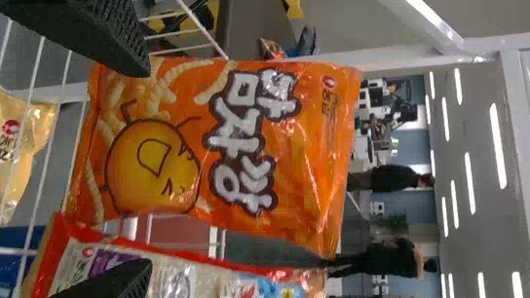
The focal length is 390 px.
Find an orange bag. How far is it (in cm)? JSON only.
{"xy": [214, 150], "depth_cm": 28.4}
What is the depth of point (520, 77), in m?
0.310
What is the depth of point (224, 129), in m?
0.284
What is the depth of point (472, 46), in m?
0.325
